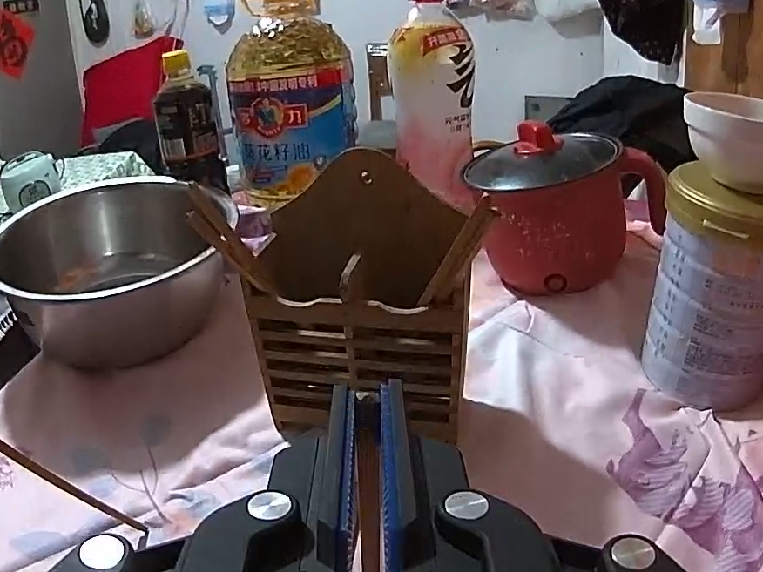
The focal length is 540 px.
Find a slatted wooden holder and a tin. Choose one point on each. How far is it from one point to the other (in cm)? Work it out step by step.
Slatted wooden holder: pixel (363, 308), depth ≈ 33.1 cm
Tin: pixel (730, 299), depth ≈ 32.4 cm
Difference across the image ≈ 26.4 cm
Depth difference = 33.1 − 32.4 = 0.7 cm
Distance = √(difference across the image² + depth difference²) = √(26.4² + 0.7²) = 26.4 cm
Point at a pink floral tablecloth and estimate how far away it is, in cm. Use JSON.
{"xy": [551, 380], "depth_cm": 42.4}
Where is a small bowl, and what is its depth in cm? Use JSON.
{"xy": [751, 138], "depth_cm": 28.3}
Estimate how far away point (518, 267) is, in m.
0.518
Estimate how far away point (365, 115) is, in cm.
265.8
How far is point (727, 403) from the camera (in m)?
0.355
